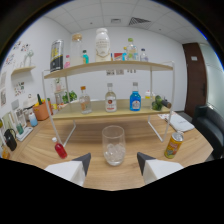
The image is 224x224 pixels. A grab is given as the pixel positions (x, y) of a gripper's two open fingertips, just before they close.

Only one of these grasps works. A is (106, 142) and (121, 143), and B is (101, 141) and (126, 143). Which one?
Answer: B

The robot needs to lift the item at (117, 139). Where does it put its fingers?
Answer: [[99, 145], [128, 141]]

